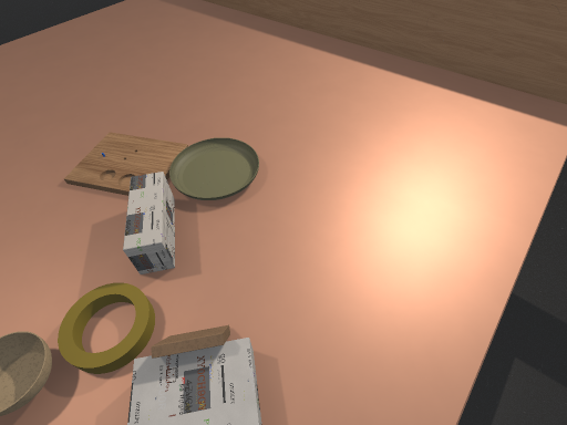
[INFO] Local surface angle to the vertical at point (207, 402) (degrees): 90
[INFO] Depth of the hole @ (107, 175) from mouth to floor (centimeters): 0.7
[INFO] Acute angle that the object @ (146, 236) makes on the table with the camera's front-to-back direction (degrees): 10
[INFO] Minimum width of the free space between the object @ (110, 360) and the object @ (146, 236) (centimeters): 2.7
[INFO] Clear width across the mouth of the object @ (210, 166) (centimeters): 15.8
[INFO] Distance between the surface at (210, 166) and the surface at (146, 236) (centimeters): 22.0
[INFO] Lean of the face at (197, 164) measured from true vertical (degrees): 89
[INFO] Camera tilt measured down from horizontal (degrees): 50
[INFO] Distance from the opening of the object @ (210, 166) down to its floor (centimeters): 1.8
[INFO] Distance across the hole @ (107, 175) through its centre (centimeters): 2.8
